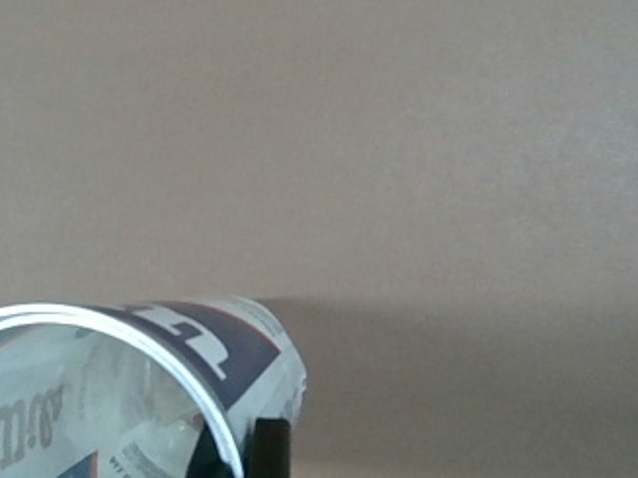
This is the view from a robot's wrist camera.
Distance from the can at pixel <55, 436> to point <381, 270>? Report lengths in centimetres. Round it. 19 centimetres.
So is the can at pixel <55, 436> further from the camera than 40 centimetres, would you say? Nope.
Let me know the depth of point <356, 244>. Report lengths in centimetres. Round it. 36 centimetres.
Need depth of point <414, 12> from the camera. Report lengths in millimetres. 364 millimetres.
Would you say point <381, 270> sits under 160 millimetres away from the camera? Nope.
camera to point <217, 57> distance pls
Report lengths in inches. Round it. 14 inches.
